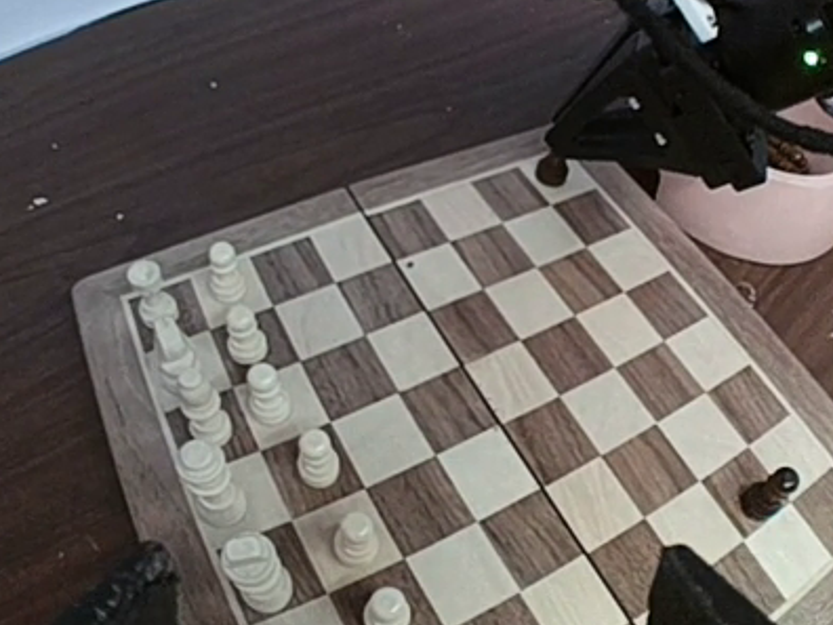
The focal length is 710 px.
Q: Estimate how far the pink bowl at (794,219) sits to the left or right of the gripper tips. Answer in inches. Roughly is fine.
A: Measured left/right from the fingertips, the pink bowl at (794,219) sits 8 inches to the right.
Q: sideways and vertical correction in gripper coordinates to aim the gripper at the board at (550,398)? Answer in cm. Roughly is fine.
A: In the gripper's frame, pointing the fingers straight at the board at (550,398) calls for a shift of 5 centimeters to the right and 9 centimeters down.
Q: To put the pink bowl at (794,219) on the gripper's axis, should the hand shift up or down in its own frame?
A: For pointing at the pink bowl at (794,219), the required vertical shift in the gripper's own frame is down.
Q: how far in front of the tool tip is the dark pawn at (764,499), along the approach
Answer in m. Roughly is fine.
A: In the pointing direction, the distance still to close between the jaws and the dark pawn at (764,499) is 0.11 meters.
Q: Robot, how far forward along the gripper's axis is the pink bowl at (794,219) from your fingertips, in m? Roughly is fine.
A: For the fingertips to be even with the pink bowl at (794,219), the arm must advance 0.26 meters.
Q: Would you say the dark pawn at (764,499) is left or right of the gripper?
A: For alignment with the dark pawn at (764,499), the direction of travel is right.
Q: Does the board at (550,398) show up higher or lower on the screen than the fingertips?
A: The board at (550,398) is higher in the photo.
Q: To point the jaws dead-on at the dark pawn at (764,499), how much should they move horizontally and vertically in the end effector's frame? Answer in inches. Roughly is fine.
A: To line the gripper up with the dark pawn at (764,499) in its own frame, it should move 5 inches to the right and 4 inches down.
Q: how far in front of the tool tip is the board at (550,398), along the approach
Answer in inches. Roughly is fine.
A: The approach-axis offset between the TCP and the board at (550,398) is 6 inches.
